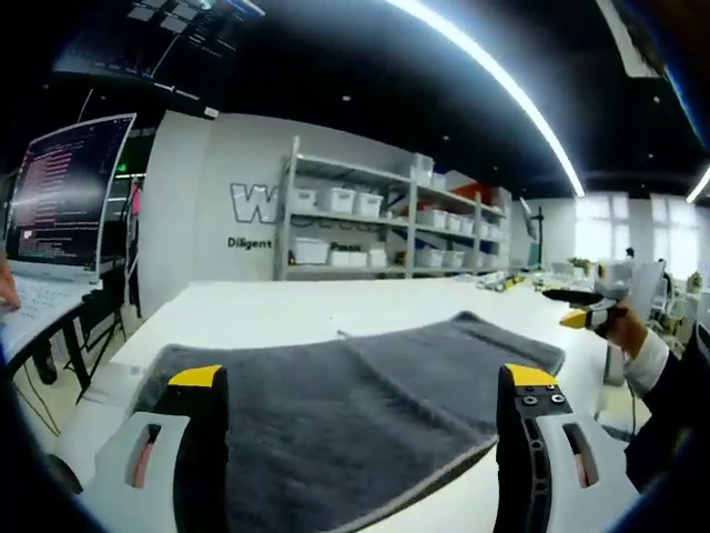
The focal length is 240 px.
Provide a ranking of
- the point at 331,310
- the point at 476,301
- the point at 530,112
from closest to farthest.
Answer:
the point at 331,310, the point at 476,301, the point at 530,112

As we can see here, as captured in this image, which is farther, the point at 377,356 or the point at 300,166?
the point at 300,166

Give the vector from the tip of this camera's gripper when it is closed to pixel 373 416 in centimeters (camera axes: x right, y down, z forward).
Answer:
(1.8, 11.7, 10.0)

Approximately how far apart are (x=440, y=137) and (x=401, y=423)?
383.8cm

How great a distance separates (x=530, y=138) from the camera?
2620 mm

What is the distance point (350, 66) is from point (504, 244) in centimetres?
457.9

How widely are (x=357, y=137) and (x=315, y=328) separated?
3.346 metres

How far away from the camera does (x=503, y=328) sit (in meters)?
0.531

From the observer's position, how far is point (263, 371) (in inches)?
11.78

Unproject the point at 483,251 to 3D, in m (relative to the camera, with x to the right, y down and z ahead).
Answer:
(2.623, -0.311, 4.502)

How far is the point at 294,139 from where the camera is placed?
6.834 feet

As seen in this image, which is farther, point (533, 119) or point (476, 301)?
point (533, 119)

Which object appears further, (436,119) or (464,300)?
(436,119)

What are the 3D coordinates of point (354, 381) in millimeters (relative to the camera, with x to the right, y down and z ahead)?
(-7, 160, 302)

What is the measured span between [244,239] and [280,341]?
2451mm

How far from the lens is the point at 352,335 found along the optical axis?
0.479 meters

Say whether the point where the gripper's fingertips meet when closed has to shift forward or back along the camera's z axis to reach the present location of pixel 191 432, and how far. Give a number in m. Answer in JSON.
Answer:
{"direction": "back", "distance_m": 0.071}

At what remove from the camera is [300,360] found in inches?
13.83

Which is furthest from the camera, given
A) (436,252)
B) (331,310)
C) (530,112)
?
(436,252)

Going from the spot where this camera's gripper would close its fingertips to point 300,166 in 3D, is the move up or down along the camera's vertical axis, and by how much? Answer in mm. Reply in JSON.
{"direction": "up", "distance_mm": 1161}

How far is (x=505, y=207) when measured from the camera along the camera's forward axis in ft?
15.163

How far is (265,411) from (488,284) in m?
1.276

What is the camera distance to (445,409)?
0.232m

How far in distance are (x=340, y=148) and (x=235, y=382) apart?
3317 millimetres

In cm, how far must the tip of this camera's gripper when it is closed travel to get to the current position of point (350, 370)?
23.3

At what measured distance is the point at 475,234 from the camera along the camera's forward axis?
3.516m

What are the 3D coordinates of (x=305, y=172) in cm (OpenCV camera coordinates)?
(-64.5, -112.6, 263.9)
